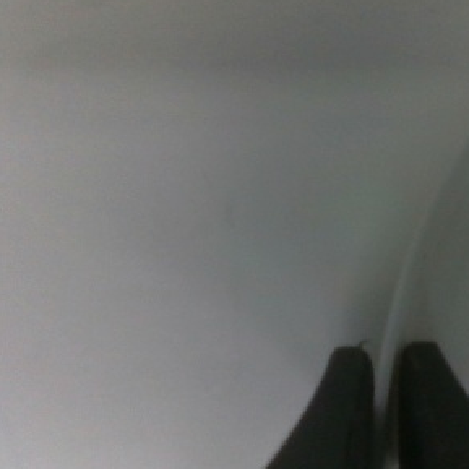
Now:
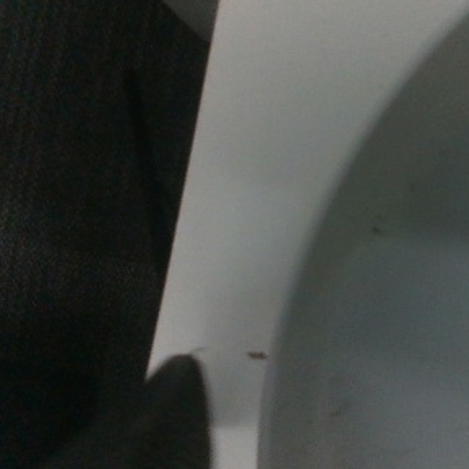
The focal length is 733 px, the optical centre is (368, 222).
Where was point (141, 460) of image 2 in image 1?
on the gripper
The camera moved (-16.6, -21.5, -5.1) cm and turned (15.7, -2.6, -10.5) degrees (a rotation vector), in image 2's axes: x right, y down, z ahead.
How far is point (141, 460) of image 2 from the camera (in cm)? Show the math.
Match in image 1: it moves with the camera, so can't triangulate
Depth: about 8.8 cm
